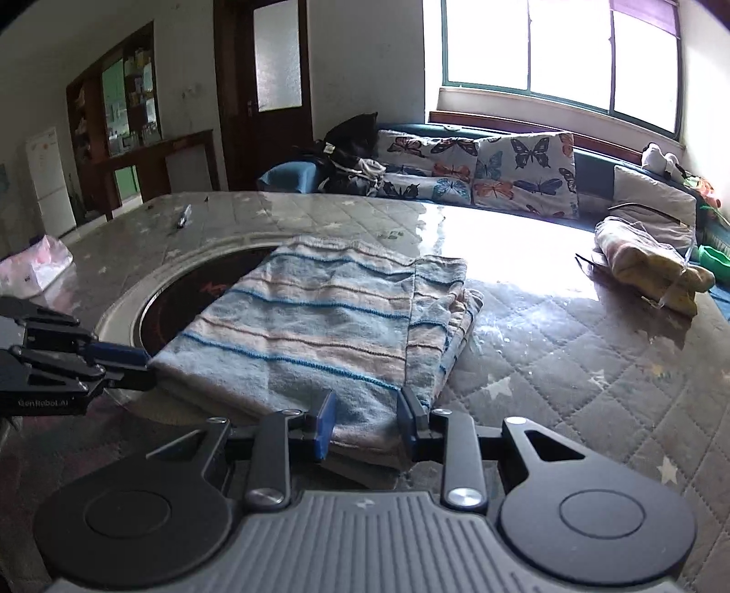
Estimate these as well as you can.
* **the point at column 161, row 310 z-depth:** 0.316m.
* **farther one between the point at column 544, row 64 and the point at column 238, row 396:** The point at column 544, row 64.
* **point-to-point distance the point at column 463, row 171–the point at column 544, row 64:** 1.463m.
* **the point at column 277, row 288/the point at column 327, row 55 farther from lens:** The point at column 327, row 55.
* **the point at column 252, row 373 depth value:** 0.193m.
